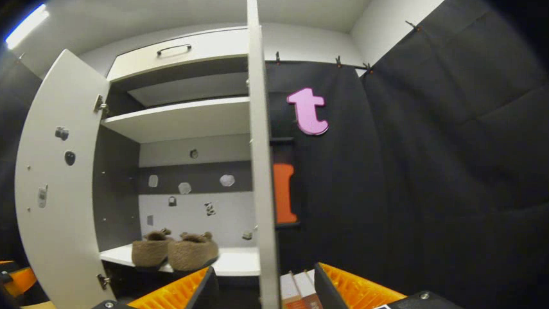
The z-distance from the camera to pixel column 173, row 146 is 29 in.
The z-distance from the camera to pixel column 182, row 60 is 19 in.
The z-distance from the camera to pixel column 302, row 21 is 65 in.
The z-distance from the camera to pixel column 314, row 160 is 34 in.
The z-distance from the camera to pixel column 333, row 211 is 32 in.
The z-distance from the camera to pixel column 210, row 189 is 28 in.
